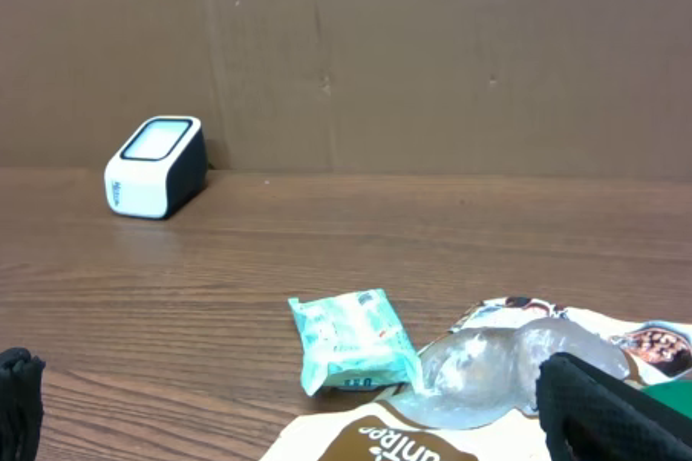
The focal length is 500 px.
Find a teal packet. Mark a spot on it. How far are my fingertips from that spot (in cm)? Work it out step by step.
Where the fingertips would meet: at (300, 376), depth ≈ 9.5 cm
Teal packet: at (359, 351), depth ≈ 30.6 cm
Forward = object depth - fingertip depth = 30.6 - 9.5 = 21.1 cm
Right of the fingertips ≈ 3.5 cm
Down from the fingertips ≈ 6.2 cm
Straight-line distance = sqrt(forward^2 + right^2 + down^2) = sqrt(21.1^2 + 3.5^2 + 6.2^2) = 22.3 cm
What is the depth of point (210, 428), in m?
0.310
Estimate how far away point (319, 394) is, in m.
0.326
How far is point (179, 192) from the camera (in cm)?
60.0
